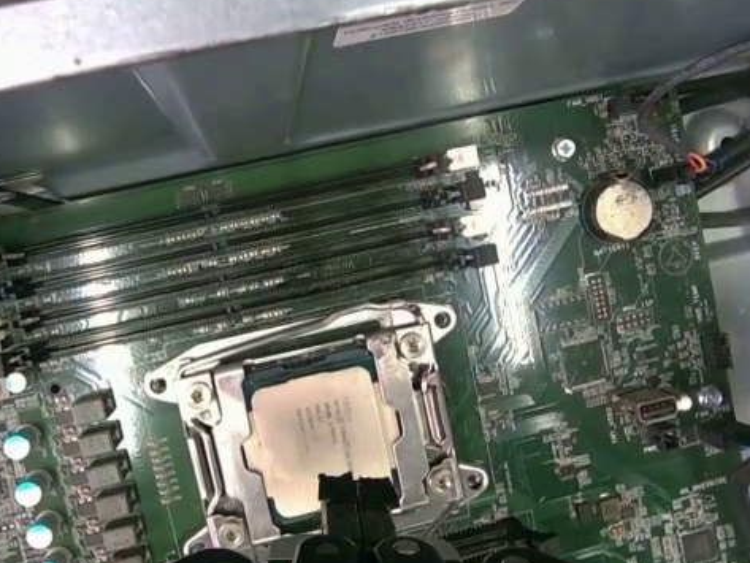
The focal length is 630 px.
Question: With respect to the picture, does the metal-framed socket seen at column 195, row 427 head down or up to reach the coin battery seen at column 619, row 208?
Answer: up

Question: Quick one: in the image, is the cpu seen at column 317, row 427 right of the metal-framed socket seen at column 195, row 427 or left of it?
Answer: right

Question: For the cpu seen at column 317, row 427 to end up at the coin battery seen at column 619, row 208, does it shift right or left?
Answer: right

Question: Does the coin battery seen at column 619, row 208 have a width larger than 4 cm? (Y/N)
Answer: N

